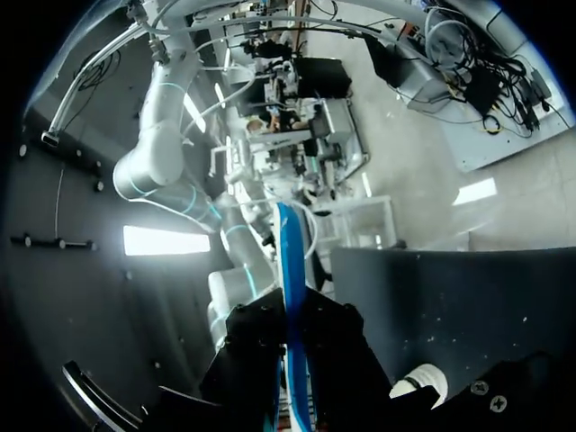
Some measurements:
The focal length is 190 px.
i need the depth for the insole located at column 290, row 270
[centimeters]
9 cm

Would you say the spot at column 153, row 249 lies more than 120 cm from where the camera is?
yep

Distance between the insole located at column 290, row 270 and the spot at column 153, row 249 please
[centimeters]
223 cm

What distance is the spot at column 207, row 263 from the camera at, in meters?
4.28 m

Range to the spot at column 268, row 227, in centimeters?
155 cm

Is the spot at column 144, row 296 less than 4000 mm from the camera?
yep

